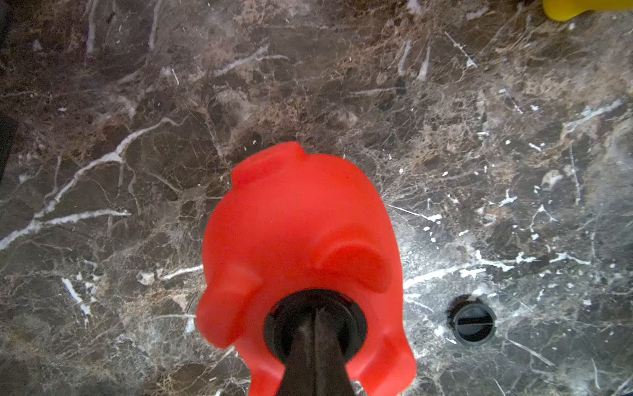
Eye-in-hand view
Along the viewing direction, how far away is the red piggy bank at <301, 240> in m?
0.080
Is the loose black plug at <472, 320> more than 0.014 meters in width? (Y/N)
Y
